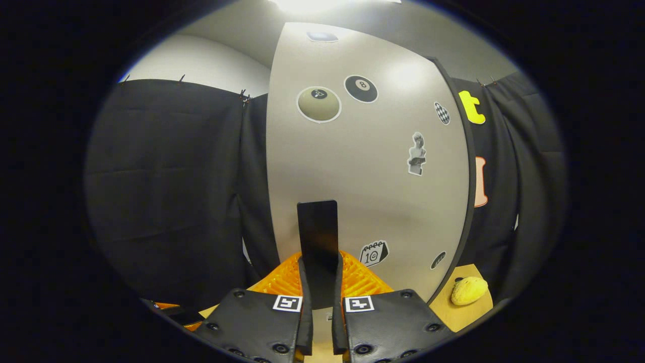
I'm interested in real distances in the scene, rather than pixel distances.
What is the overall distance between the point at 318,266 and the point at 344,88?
0.599 ft

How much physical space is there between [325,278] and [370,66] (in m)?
0.26

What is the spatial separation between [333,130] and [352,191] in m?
0.06

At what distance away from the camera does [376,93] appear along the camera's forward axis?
0.15m

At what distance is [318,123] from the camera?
131 mm

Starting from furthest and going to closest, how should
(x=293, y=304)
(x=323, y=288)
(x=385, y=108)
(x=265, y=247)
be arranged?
(x=265, y=247)
(x=385, y=108)
(x=323, y=288)
(x=293, y=304)

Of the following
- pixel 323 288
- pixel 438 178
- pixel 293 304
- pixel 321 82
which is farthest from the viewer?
pixel 438 178

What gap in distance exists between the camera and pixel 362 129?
0.468 feet

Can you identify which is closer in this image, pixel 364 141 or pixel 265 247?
pixel 364 141

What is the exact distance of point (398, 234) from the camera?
0.561 ft

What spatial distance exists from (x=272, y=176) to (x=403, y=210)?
5.79 inches

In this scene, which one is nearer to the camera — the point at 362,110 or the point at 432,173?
the point at 362,110

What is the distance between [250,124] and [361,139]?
35.1 cm

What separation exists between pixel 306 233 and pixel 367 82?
184 mm

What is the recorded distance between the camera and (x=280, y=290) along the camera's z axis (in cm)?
7.2

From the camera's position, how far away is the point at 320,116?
0.429 ft

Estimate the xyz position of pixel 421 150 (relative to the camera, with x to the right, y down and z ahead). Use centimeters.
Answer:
(12.3, -4.9, 17.2)

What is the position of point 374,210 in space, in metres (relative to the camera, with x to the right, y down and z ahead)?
(0.050, 0.029, 0.153)

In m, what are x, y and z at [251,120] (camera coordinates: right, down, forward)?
(-0.195, -0.200, 0.373)

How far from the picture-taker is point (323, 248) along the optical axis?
0.11 m

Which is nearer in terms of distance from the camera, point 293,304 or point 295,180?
point 293,304

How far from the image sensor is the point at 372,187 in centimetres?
15.0

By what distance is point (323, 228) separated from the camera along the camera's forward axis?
10.6 centimetres
